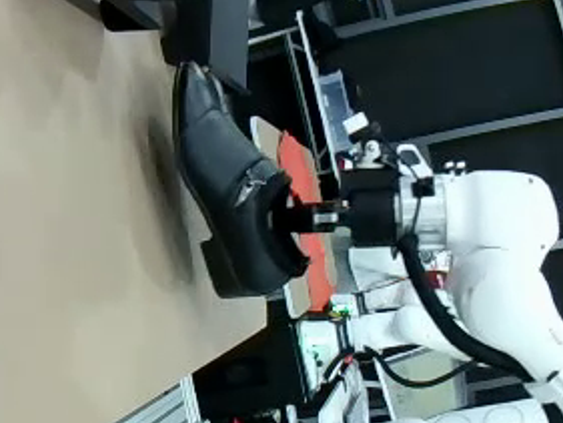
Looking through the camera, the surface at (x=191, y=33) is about 38.0 inches away.
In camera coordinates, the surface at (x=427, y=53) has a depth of 196.7 inches.
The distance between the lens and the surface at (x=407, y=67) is 198.3 inches.
